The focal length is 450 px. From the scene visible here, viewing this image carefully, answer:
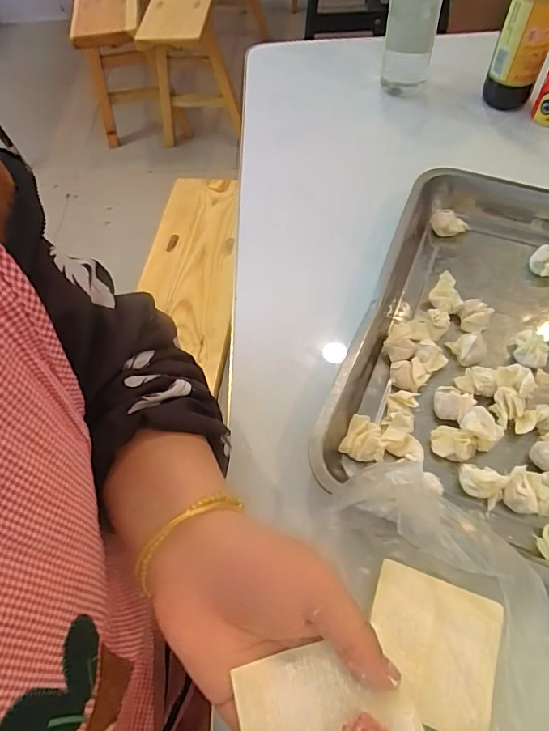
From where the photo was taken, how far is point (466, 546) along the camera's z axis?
0.300 metres

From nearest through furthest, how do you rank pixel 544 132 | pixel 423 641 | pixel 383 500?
pixel 423 641, pixel 383 500, pixel 544 132

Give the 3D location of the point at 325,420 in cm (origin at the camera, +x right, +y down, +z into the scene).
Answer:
(4.3, 4.4, 36.4)

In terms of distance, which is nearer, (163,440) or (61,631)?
(61,631)

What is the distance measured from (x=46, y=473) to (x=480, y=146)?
0.592 m

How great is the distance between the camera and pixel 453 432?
1.198ft

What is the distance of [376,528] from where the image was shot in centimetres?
32.7

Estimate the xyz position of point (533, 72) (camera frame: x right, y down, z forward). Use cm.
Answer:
(30.9, -34.8, 50.5)

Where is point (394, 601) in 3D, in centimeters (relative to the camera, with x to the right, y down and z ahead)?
(8.1, 15.5, 29.7)

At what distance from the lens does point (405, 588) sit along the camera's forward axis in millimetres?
299

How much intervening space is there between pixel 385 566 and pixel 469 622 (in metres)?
0.059

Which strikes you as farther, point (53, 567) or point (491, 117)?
point (491, 117)

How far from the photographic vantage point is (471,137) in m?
0.553

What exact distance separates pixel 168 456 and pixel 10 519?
0.094 metres

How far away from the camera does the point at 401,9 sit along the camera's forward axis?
0.525m

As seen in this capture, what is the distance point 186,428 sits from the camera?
0.295m

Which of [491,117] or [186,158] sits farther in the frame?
[186,158]

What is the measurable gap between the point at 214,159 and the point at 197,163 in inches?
3.07

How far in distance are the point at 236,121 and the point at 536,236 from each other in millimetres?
1242

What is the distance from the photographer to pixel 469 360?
398mm

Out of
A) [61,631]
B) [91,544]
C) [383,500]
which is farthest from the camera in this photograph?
[383,500]

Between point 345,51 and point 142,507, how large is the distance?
0.686 metres

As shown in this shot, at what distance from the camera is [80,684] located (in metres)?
0.221
